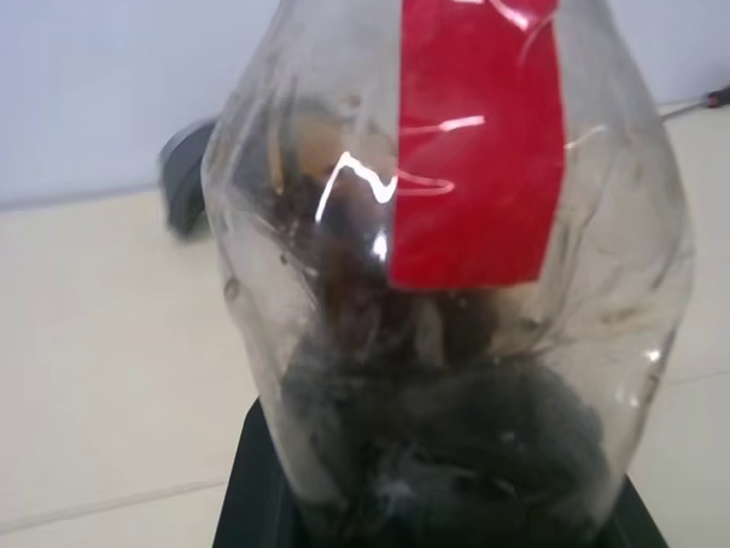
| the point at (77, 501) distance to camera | 9.4 inches |
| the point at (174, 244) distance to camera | 16.9 inches |
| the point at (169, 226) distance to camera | 17.6 inches |
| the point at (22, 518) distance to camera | 9.2 inches |
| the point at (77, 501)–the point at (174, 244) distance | 9.5 inches |
